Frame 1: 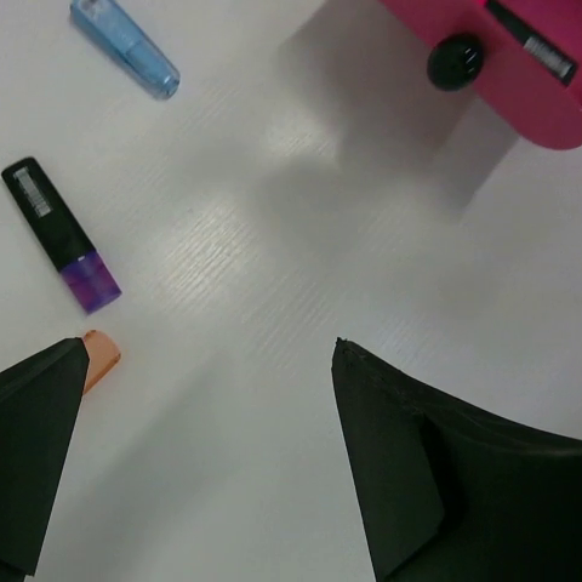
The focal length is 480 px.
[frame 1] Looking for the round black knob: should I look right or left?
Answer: right
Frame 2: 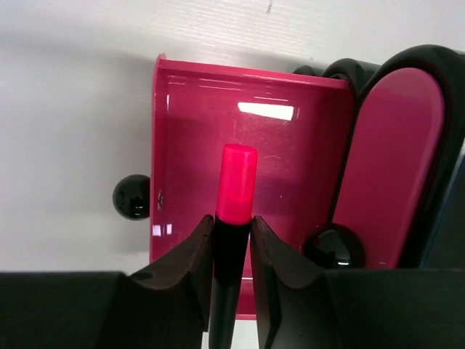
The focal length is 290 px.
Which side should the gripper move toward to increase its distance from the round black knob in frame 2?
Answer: right
